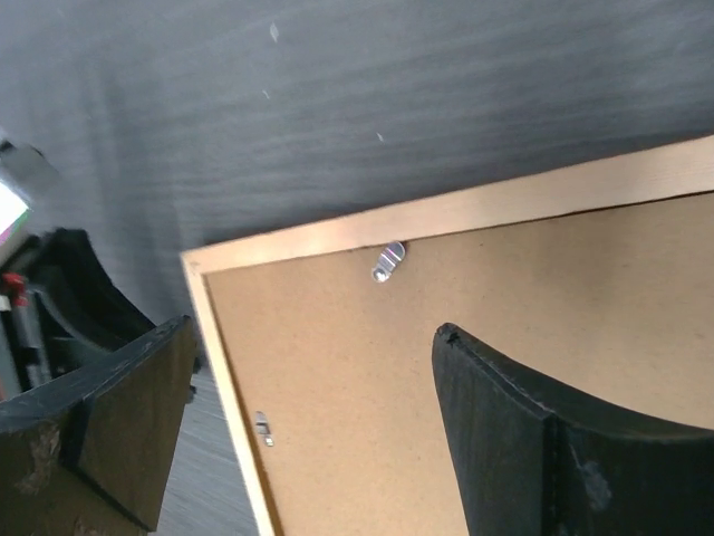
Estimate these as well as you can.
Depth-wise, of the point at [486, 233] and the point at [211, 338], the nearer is the point at [486, 233].
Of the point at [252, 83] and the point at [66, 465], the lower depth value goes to the point at [66, 465].
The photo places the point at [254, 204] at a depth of 0.26 metres.
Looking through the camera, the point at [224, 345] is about 0.28 metres away.
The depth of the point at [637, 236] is 0.16 metres.
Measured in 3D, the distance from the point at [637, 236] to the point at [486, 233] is 0.05 metres.
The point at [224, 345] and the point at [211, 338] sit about 0.01 metres from each other.
